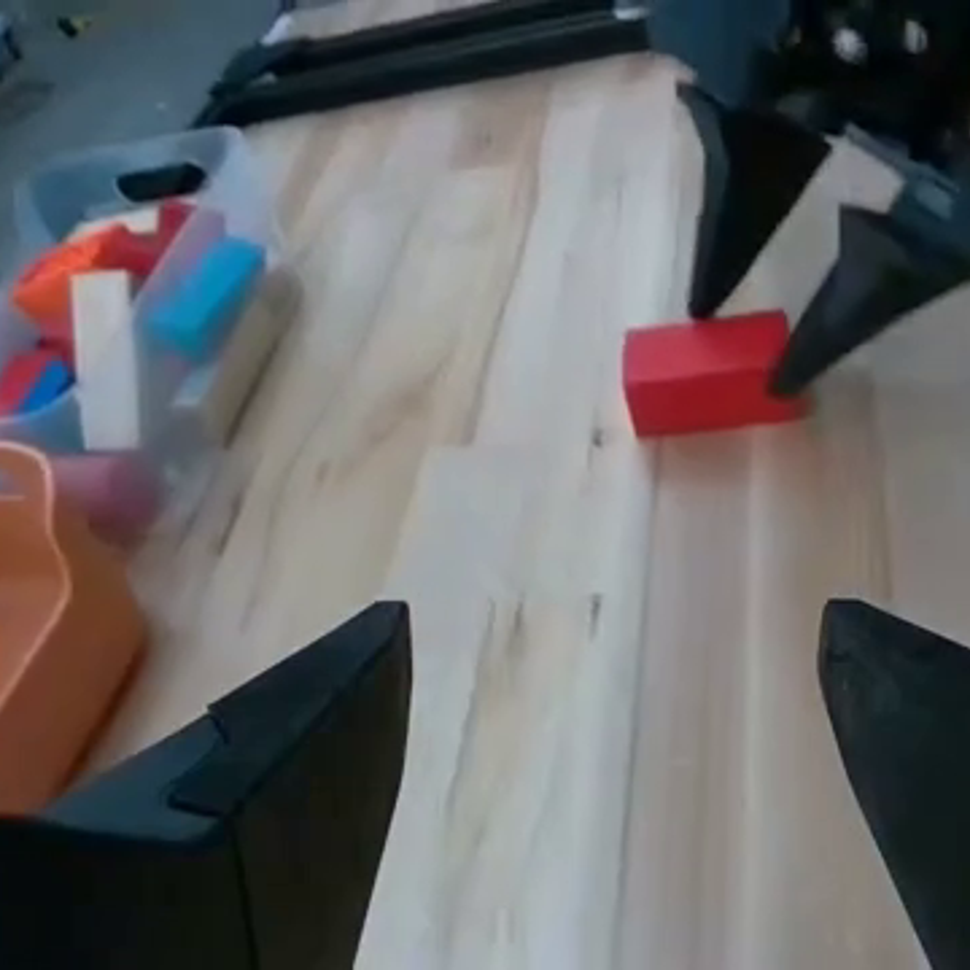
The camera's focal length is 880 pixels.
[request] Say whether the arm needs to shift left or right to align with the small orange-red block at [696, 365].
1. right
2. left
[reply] 1.
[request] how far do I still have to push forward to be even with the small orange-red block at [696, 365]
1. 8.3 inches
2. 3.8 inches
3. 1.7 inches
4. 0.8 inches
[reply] 1.
